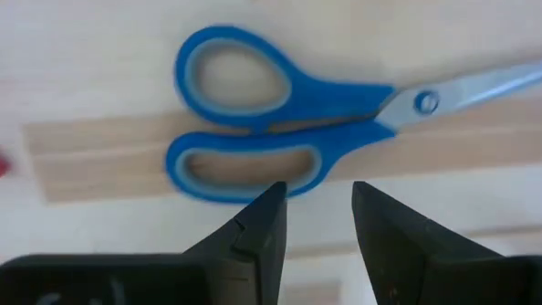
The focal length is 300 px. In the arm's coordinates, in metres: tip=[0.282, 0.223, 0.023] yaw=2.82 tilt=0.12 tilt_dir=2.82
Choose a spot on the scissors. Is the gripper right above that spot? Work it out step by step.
Scissors: at (319, 99)
Spot straight below the gripper: (307, 158)
Error right in the picture ≈ 0.004 m
Error up in the picture ≈ 0.028 m
Picture right, in the arm's axes = (cos(yaw), sin(yaw)) = (cos(2.82), sin(2.82)) = (-0.949, 0.316)
Picture up, in the arm's axes = (-sin(yaw), cos(yaw)) = (-0.316, -0.949)
Move = error right * picture right + error up * picture up = 0.004 * (-0.949, 0.316) + 0.028 * (-0.316, -0.949) = (-0.013, -0.025) m
Goal = tip + move = (0.282, 0.223) + (-0.013, -0.025) = (0.269, 0.198) m
Length of the move = sqrt((-0.013)^2 + (-0.025)^2) = 0.028 m
Lined up (within 0.02 m)? 0.028 >= 0.02, so no
